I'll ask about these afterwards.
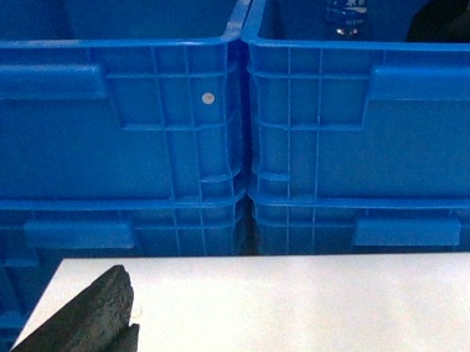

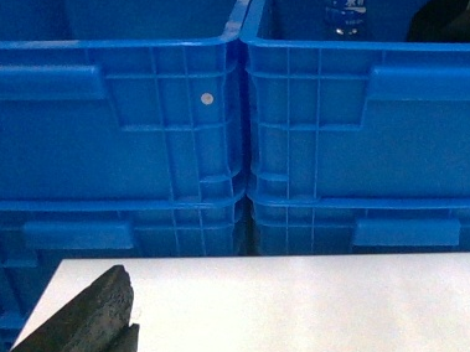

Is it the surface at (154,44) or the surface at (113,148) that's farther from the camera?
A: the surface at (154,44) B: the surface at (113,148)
B
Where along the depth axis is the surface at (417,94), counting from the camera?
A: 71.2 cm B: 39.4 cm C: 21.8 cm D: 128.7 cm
B
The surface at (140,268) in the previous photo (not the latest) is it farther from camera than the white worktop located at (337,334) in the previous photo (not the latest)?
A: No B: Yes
B
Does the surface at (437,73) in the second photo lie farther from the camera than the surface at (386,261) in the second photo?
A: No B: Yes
A
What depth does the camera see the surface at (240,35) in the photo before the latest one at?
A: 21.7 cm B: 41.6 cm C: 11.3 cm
B
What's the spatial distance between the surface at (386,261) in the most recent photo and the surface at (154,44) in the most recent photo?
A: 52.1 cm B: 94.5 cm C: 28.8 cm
C
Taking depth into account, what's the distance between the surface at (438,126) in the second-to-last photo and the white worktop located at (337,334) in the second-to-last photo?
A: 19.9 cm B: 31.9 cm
A
